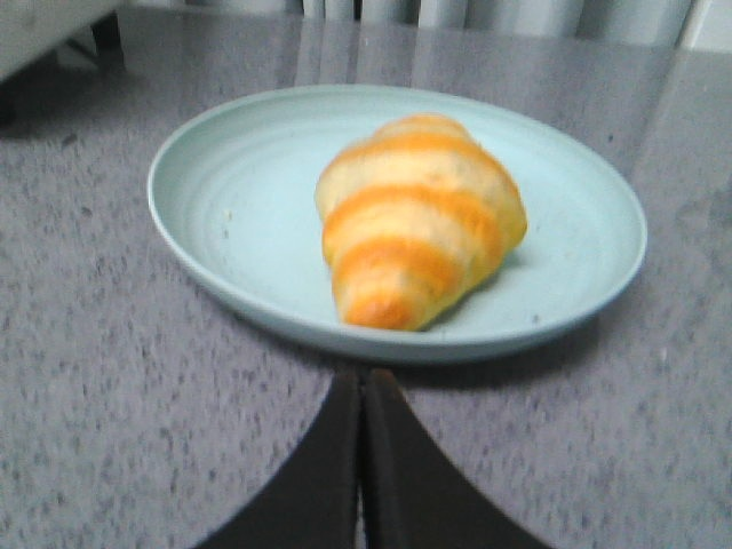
farther one between the pale green plate located at (219, 206) and the bread located at (418, 221): pale green plate
the bread located at (418, 221) - width (m): 0.077
